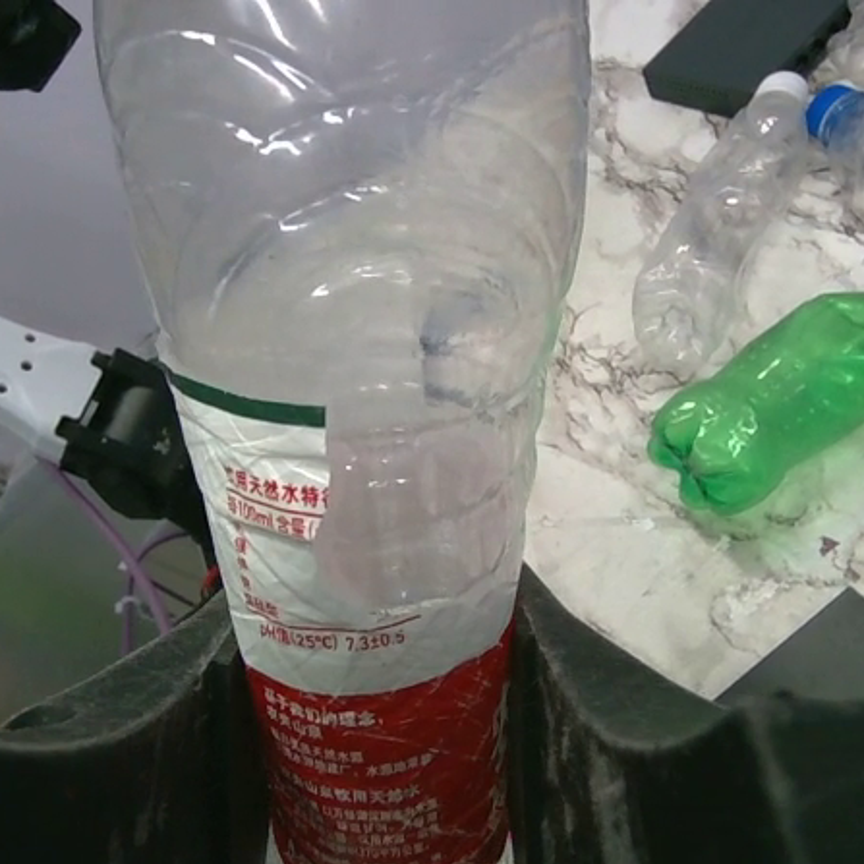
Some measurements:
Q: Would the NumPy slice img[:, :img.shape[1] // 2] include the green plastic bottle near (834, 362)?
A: no
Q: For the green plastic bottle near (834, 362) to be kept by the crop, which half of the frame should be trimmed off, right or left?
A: left
